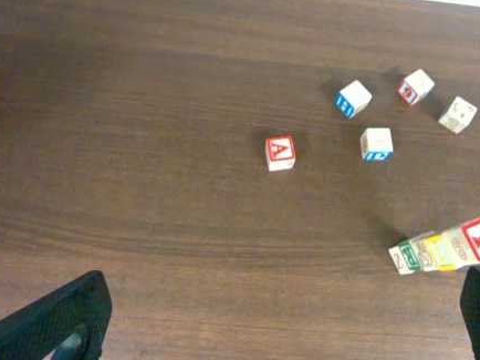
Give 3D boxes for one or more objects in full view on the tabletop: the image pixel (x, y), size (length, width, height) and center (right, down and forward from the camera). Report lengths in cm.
white letter cube: [280, 152], [3.3, 3.3, 3.1], [4.7, -2.9, 42.8] cm
white letter cube: [376, 144], [3.3, 3.3, 3.1], [16.5, -4.1, 42.8] cm
white letter cube: [354, 98], [3.5, 3.4, 3.1], [14.5, -10.0, 44.8] cm
white letter cube: [460, 113], [3.3, 3.2, 3.2], [28.3, -8.2, 43.6] cm
white letter cube: [415, 86], [3.4, 3.2, 3.1], [23.3, -12.1, 45.1] cm

